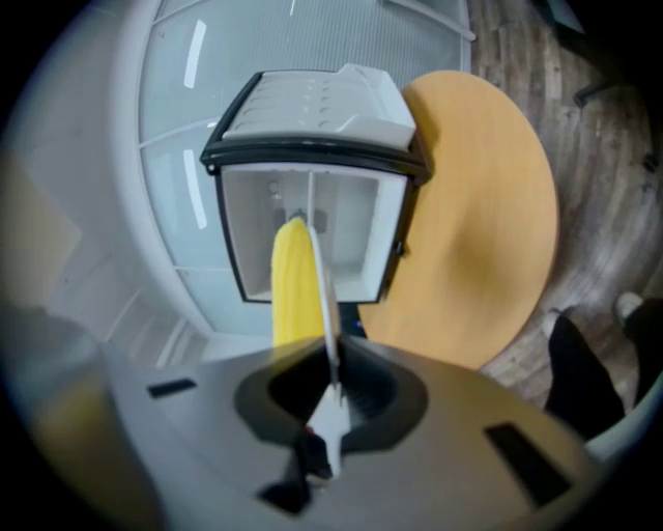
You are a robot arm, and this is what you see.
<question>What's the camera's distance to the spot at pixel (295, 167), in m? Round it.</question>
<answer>0.29</answer>
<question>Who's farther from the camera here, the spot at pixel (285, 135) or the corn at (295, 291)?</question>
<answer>spot at pixel (285, 135)</answer>
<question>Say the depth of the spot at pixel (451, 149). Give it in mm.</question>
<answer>217</answer>
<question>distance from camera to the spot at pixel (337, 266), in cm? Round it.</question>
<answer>62</answer>
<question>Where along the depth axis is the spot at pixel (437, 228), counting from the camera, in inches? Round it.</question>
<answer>11</answer>
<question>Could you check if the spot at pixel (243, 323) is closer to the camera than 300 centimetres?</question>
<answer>Yes</answer>
